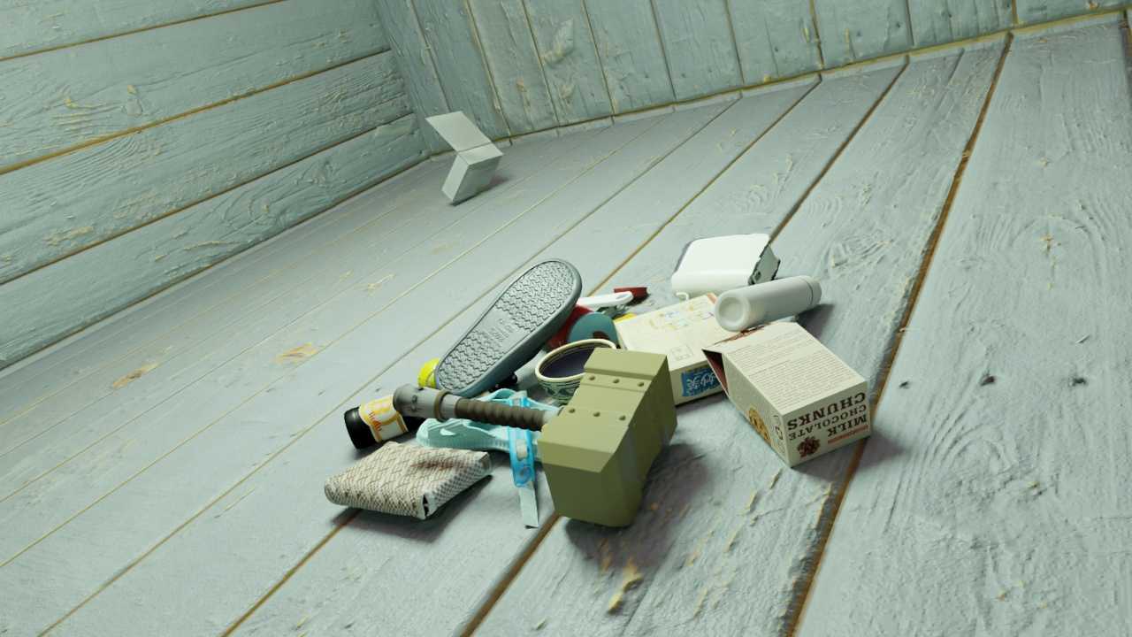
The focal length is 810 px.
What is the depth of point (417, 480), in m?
0.972
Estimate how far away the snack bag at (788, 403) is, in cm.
90.6
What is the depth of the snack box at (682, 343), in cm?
109.2
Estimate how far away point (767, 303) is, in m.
1.050
